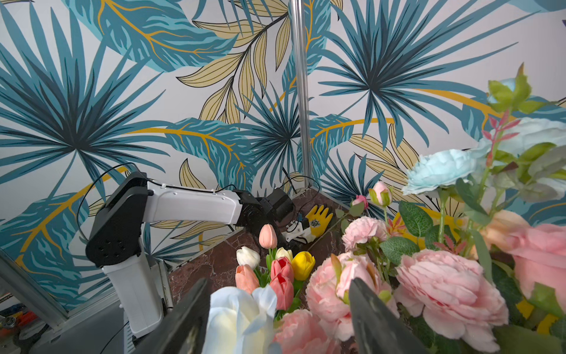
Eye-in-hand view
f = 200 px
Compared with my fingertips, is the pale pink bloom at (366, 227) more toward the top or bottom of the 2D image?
Top.
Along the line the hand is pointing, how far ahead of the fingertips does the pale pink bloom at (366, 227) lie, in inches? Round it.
~6 inches.
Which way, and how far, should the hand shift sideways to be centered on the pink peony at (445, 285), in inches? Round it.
5 inches right.
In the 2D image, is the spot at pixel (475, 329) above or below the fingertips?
Below.
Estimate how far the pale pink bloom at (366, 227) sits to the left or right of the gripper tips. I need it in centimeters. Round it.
12 centimeters right.
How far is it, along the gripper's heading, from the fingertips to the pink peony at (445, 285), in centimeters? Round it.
~5 centimeters.
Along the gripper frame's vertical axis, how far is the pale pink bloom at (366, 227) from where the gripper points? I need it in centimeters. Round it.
10 centimeters down.
